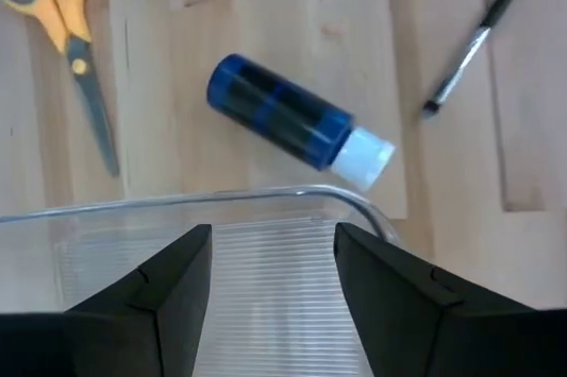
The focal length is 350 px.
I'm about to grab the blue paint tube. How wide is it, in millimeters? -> 31 mm
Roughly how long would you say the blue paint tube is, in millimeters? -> 98 mm
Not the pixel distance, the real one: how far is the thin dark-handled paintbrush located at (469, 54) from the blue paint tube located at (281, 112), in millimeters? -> 99 mm
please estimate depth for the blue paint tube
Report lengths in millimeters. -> 174 mm
